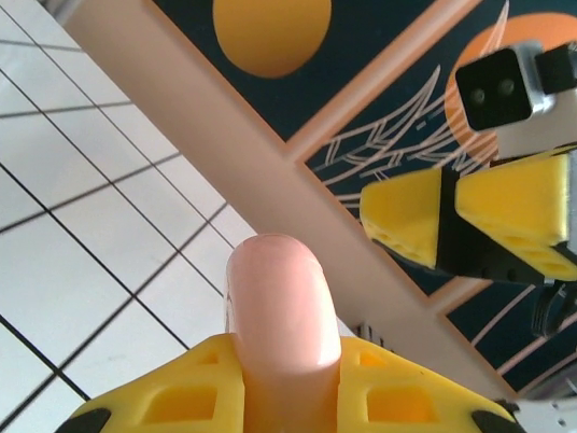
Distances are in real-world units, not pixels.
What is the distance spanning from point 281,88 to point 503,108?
0.462 meters

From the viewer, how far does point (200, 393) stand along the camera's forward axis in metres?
0.071

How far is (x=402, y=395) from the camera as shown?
0.234 ft

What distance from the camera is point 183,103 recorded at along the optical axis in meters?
0.681

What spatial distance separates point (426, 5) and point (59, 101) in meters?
0.496

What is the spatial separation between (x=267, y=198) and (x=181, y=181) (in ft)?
0.584

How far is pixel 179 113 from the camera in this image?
2.252 feet

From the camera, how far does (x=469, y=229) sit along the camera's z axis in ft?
0.813

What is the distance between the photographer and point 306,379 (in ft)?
0.239

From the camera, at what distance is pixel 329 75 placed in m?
0.639

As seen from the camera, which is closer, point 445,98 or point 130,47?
point 445,98

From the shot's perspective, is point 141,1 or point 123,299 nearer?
point 123,299

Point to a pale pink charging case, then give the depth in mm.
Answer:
(276, 312), 78 mm

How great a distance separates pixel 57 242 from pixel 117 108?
288mm

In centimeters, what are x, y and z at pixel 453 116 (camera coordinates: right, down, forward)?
(24.6, -14.8, 63.1)

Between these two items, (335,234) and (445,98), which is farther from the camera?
(335,234)

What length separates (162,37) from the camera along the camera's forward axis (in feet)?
2.153

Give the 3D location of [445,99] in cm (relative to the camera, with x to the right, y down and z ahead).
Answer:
(23.1, -17.2, 62.5)
